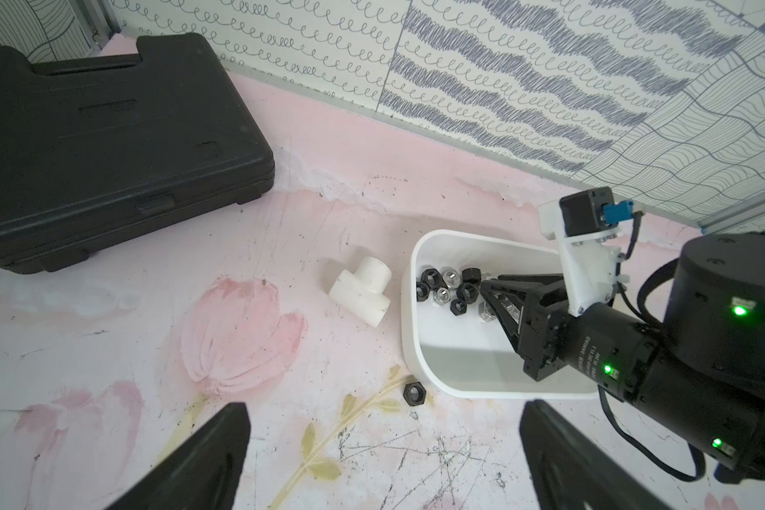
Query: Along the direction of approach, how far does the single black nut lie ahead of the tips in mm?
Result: about 151 mm
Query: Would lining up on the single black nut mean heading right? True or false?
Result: true
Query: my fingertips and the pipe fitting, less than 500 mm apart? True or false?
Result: true
